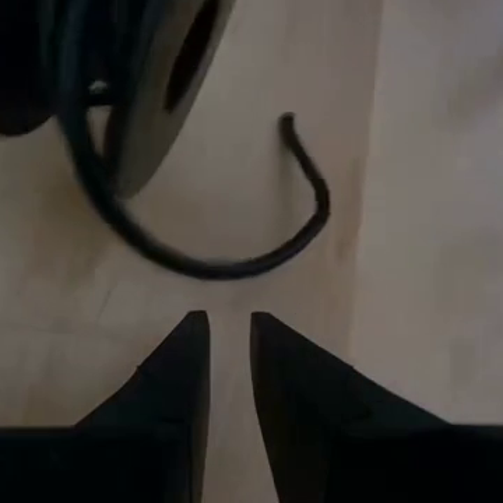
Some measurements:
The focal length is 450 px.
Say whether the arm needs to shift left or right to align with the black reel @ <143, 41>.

Left, judging by the image.

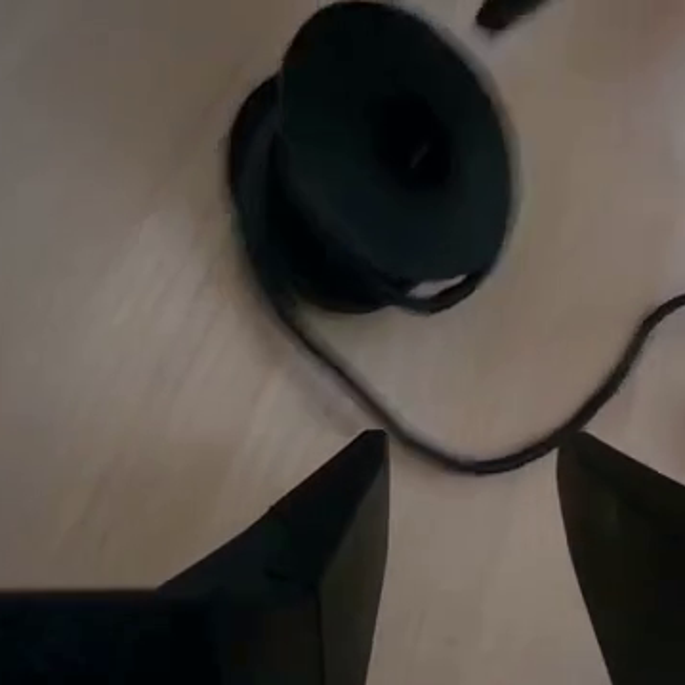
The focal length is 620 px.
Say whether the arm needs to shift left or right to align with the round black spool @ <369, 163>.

Left, judging by the image.

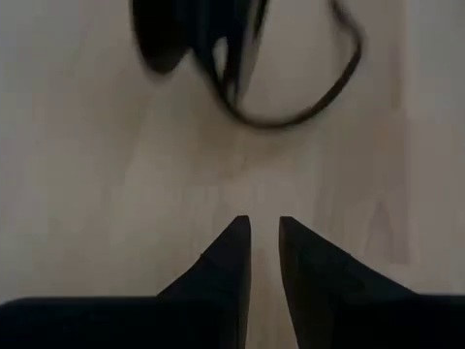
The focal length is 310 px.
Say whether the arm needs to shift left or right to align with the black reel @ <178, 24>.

Left, judging by the image.

